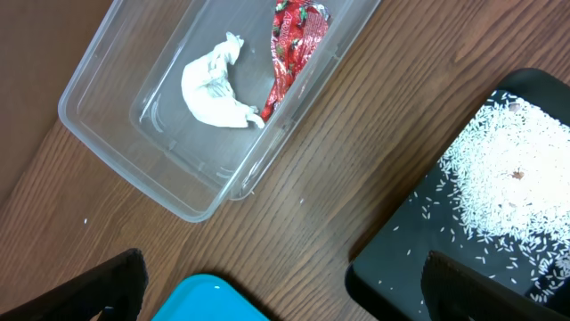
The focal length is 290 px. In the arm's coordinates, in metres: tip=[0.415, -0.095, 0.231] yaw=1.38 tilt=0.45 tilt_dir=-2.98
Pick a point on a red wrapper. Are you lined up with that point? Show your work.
Red wrapper: pixel (301, 16)
Going straight down, the gripper lands at: (318, 188)
Offset right in the picture ≈ -0.016 m
Offset up in the picture ≈ 0.176 m
Picture right, in the arm's axes = (cos(yaw), sin(yaw)) = (cos(1.38), sin(1.38)) = (0.190, 0.982)
Picture up, in the arm's axes = (-sin(yaw), cos(yaw)) = (-0.982, 0.190)
Move = offset right · picture right + offset up · picture up = -0.016 · (0.190, 0.982) + 0.176 · (-0.982, 0.190) = (-0.176, 0.018) m
New position = tip + move = (0.415, -0.095) + (-0.176, 0.018) = (0.239, -0.077) m
Length of the move = √((-0.176)² + 0.018²) = 0.177 m
Lined up (within 0.02 m)? 0.177 ≥ 0.02, so no
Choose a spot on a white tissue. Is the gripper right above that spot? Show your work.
White tissue: pixel (218, 111)
Going straight down, the gripper lands at: (318, 188)
Offset right in the picture ≈ -0.105 m
Offset up in the picture ≈ 0.085 m
Picture right, in the arm's axes = (cos(yaw), sin(yaw)) = (cos(1.38), sin(1.38)) = (0.190, 0.982)
Picture up, in the arm's axes = (-sin(yaw), cos(yaw)) = (-0.982, 0.190)
Move = offset right · picture right + offset up · picture up = -0.105 · (0.190, 0.982) + 0.085 · (-0.982, 0.190) = (-0.103, -0.087) m
New position = tip + move = (0.415, -0.095) + (-0.103, -0.087) = (0.312, -0.182) m
Length of the move = √((-0.103)² + (-0.087)²) = 0.135 m
Lined up (within 0.02 m)? 0.135 ≥ 0.02, so no
